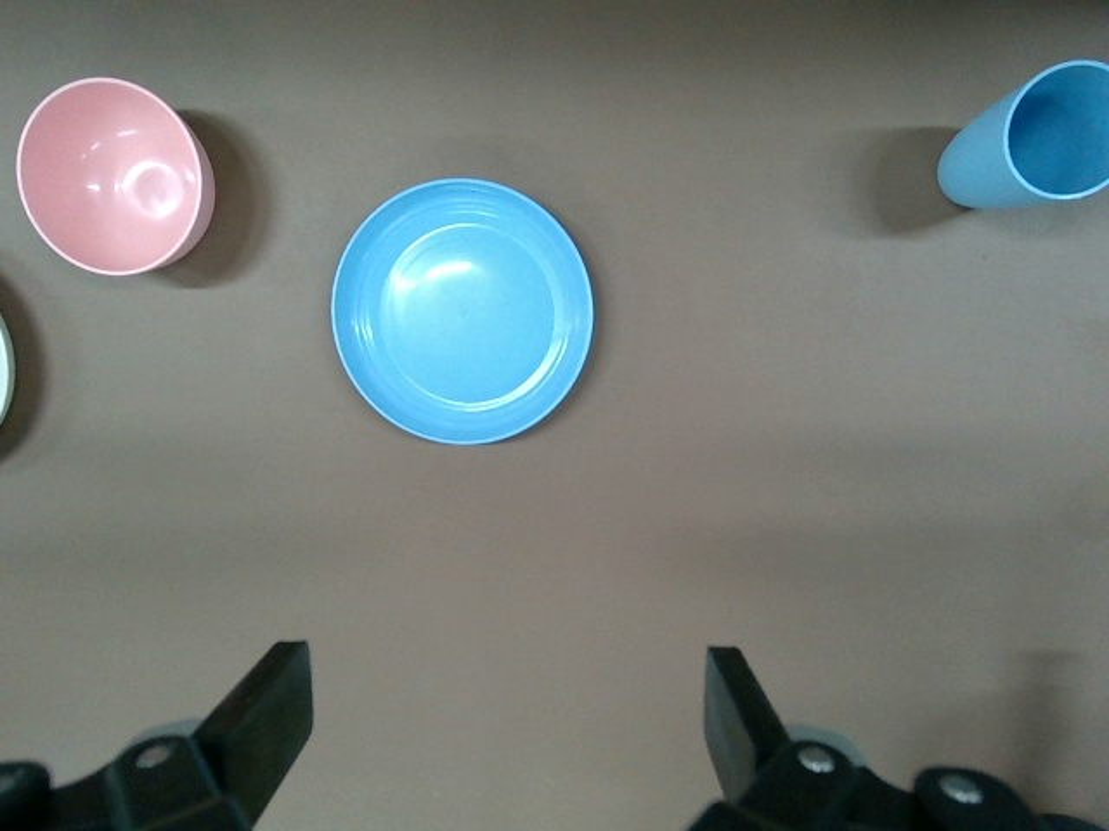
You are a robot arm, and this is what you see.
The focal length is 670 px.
What's the actual width across the blue plate?
~7.8 inches
